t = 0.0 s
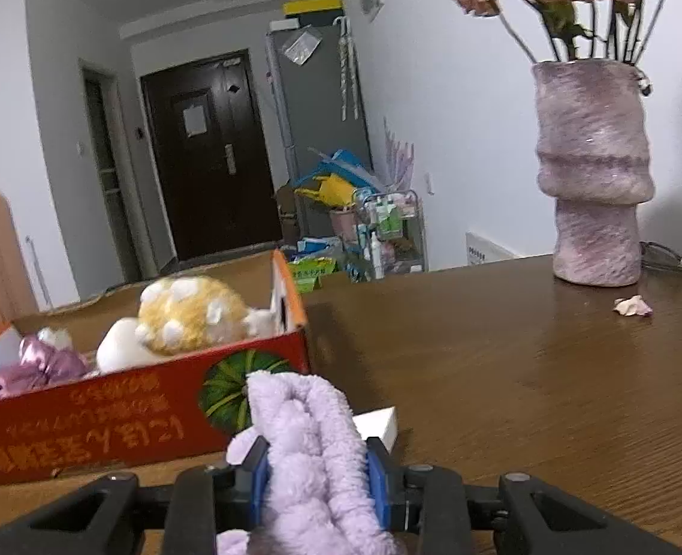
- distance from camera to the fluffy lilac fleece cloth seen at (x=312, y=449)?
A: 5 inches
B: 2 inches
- A
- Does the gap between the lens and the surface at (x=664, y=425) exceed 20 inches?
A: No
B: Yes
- A
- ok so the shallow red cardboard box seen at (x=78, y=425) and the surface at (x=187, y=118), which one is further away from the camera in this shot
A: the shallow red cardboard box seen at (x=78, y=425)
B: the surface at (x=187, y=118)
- B
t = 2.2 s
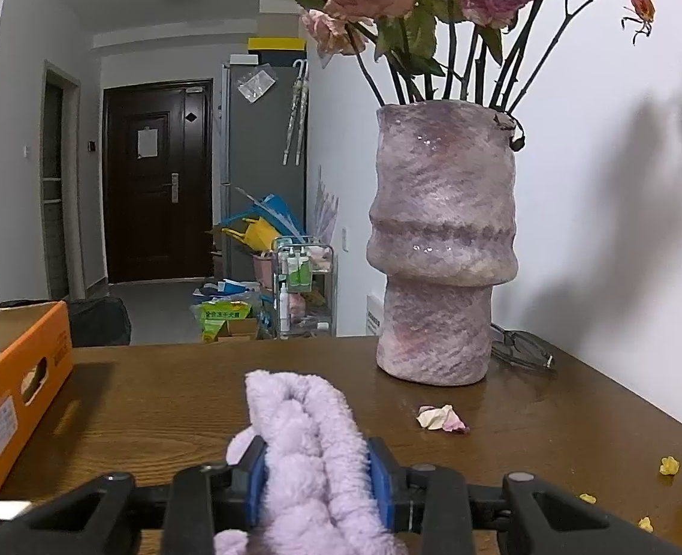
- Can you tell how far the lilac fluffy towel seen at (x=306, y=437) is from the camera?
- 5 inches
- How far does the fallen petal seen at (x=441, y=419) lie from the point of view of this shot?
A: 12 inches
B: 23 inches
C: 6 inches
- A
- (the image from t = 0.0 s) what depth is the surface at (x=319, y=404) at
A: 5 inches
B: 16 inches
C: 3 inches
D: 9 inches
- A
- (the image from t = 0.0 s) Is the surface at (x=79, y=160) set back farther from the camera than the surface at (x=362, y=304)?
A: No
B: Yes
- B
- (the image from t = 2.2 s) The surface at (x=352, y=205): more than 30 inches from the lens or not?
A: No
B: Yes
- B
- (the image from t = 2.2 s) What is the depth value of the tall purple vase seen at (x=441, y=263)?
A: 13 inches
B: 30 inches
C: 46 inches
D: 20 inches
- A
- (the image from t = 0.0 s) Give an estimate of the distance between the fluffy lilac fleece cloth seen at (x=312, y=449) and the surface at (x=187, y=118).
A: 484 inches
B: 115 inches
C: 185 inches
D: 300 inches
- C
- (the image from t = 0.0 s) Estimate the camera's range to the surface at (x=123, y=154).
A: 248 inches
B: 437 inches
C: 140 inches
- C
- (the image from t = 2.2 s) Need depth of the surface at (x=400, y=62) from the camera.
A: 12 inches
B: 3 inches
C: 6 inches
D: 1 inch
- A
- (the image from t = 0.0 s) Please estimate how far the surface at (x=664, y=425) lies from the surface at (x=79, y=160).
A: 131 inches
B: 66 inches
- A
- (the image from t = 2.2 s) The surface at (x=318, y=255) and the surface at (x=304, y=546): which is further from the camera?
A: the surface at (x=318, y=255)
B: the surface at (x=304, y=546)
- A
